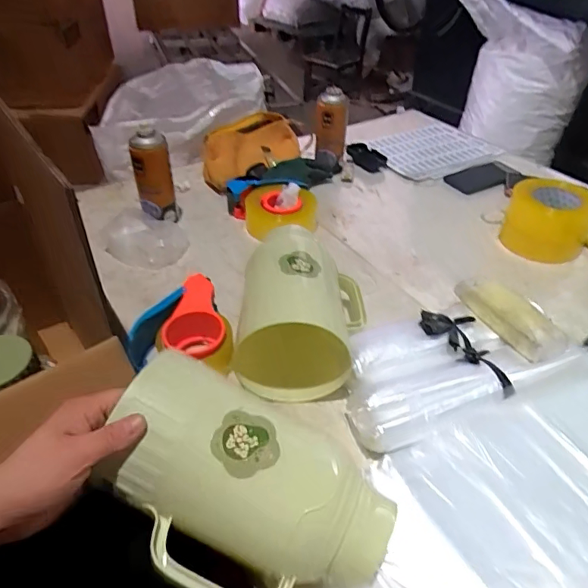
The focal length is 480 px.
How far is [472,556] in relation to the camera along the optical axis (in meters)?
0.451

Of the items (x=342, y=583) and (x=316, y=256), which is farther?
(x=316, y=256)

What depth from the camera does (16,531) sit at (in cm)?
34.6

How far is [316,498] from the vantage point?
1.245ft

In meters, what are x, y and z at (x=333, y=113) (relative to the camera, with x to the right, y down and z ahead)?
(0.079, -0.365, 0.978)

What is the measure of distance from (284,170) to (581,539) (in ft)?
2.540

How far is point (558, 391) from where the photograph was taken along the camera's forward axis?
57.4cm

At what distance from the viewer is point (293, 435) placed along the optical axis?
42.4cm

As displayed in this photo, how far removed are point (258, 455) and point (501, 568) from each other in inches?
9.99

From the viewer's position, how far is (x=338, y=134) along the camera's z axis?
1.033 meters

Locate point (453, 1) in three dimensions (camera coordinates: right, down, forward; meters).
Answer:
(0.640, -1.175, 1.944)

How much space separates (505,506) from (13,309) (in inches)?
28.58

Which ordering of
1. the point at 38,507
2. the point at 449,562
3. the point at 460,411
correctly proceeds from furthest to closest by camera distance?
1. the point at 460,411
2. the point at 449,562
3. the point at 38,507

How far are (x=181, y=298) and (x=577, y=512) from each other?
52.5 cm

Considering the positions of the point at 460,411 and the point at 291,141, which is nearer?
the point at 460,411

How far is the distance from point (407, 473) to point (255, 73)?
3.221ft

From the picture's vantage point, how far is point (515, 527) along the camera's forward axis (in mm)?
472

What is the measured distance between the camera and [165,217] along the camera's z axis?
0.900 meters

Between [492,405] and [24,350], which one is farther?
[24,350]

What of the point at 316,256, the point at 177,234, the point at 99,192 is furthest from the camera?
the point at 99,192

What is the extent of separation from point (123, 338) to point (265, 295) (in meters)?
0.191

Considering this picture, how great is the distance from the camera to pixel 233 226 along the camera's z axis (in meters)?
0.914

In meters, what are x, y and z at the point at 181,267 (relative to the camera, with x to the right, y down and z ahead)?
(-0.191, -0.044, 0.821)
